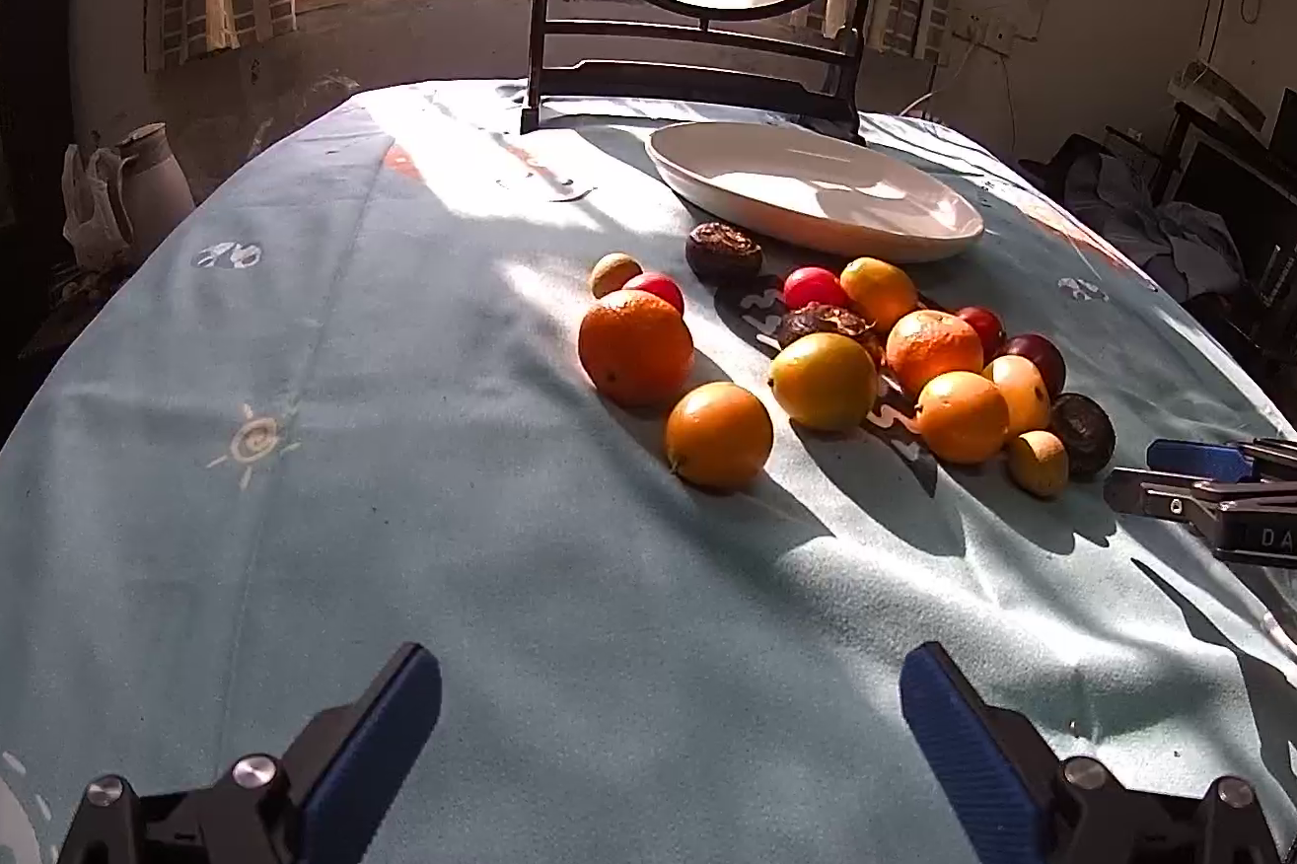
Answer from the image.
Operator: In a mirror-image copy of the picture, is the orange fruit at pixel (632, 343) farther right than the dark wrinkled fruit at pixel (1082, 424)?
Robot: Yes.
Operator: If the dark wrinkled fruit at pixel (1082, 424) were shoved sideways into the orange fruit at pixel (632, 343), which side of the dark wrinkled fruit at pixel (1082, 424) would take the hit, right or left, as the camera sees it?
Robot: Left.
